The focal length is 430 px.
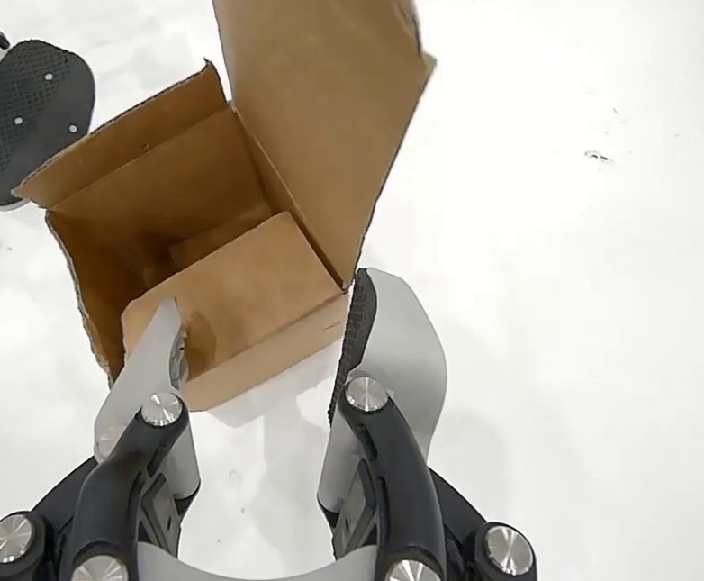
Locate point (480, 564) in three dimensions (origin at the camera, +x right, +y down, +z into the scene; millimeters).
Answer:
(20, 45, 74)

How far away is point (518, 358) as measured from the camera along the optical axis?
0.204 m

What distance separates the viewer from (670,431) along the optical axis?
0.195 metres

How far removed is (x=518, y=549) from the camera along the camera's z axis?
3.05 inches

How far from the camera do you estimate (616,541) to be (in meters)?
0.184

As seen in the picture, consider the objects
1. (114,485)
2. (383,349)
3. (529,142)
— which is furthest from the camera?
(529,142)

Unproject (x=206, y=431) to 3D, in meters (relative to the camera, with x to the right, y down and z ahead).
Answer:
(-0.069, 0.067, 0.197)

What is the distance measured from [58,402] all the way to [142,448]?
6.75 inches

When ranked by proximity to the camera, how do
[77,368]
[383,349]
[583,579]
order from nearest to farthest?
[383,349]
[583,579]
[77,368]

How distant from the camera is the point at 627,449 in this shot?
0.193 metres

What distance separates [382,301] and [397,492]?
0.050m

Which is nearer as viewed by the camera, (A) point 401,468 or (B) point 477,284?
(A) point 401,468

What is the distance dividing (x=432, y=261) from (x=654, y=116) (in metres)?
0.132

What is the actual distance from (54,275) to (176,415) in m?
0.190

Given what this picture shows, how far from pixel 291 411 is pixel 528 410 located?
0.103 m

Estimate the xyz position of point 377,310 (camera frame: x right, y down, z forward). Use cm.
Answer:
(0.5, 0.5, 11.0)

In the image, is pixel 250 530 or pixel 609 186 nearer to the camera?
pixel 250 530

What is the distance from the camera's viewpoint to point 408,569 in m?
0.062

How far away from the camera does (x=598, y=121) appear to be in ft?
0.759

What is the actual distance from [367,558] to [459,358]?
0.146 metres

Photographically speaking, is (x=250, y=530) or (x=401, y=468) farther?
(x=250, y=530)

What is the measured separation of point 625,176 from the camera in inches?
8.82

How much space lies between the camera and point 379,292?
117mm
